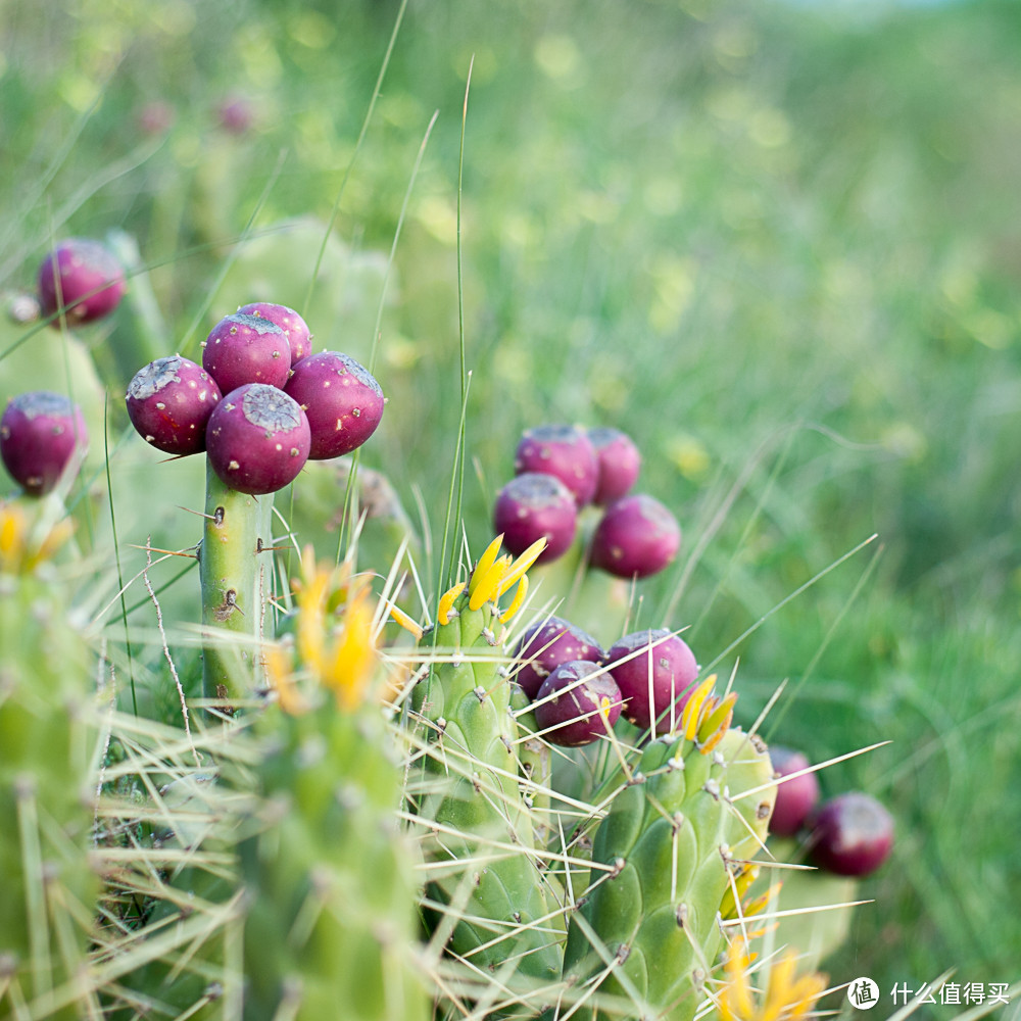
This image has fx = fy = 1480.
width of the cluster of purple fruit near <257, 400>:
91 millimeters
true width of the purple cactus fruit near <257, 439>:
36 millimeters
